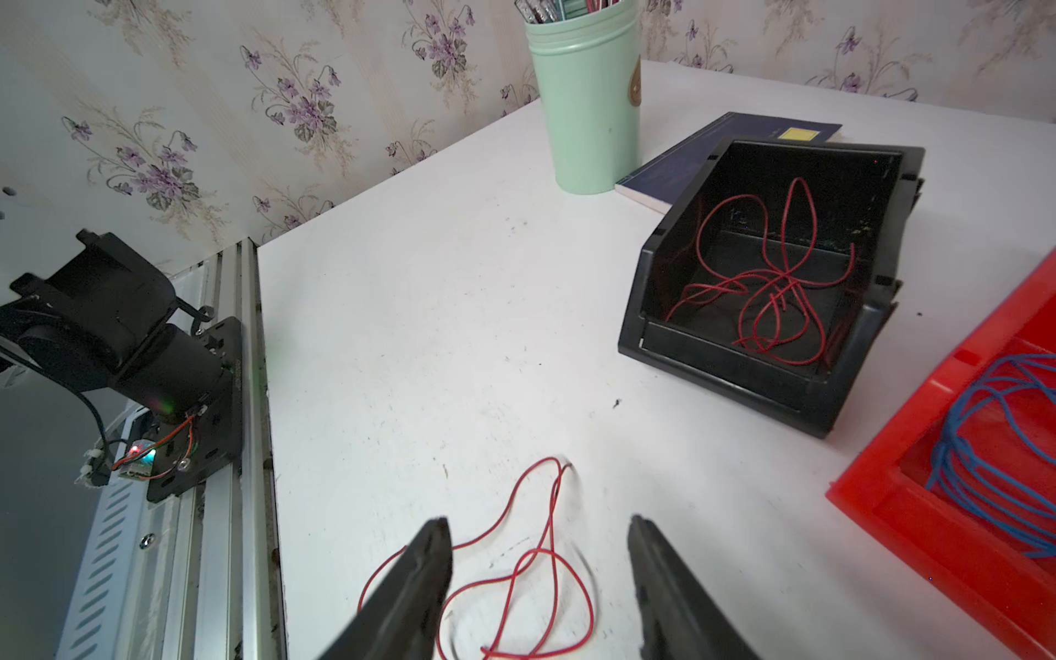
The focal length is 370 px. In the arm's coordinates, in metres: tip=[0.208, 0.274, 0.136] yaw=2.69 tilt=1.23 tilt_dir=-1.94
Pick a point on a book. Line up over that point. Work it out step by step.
Book: pixel (658, 182)
Spot straight below the gripper: (592, 619)
Error right in the picture: about 0.108 m
Error up in the picture: about 0.349 m
Picture right, in the arm's axes = (cos(yaw), sin(yaw)) = (cos(2.69), sin(2.69)) = (-0.900, 0.436)
Picture up, in the arm's axes = (-sin(yaw), cos(yaw)) = (-0.436, -0.900)
Move = error right * picture right + error up * picture up = 0.108 * (-0.900, 0.436) + 0.349 * (-0.436, -0.900) = (-0.249, -0.267) m
Goal = tip + move = (0.208, 0.274) + (-0.249, -0.267) = (-0.041, 0.007) m
Distance to move = sqrt((-0.249)^2 + (-0.267)^2) = 0.365 m
Lined up before the move (within 0.02 m)? 0.365 >= 0.02, so no
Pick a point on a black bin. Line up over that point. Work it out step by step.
Black bin: pixel (863, 180)
Spot straight below the gripper: (592, 619)
Error right in the picture: about 0.213 m
Error up in the picture: about 0.213 m
Picture right, in the arm's axes = (cos(yaw), sin(yaw)) = (cos(2.69), sin(2.69)) = (-0.900, 0.436)
Picture up, in the arm's axes = (-sin(yaw), cos(yaw)) = (-0.436, -0.900)
Move = error right * picture right + error up * picture up = 0.213 * (-0.900, 0.436) + 0.213 * (-0.436, -0.900) = (-0.285, -0.099) m
Goal = tip + move = (0.208, 0.274) + (-0.285, -0.099) = (-0.077, 0.175) m
Distance to move = sqrt((-0.285)^2 + (-0.099)^2) = 0.302 m
Lined up before the move (within 0.02 m)? 0.302 >= 0.02, so no
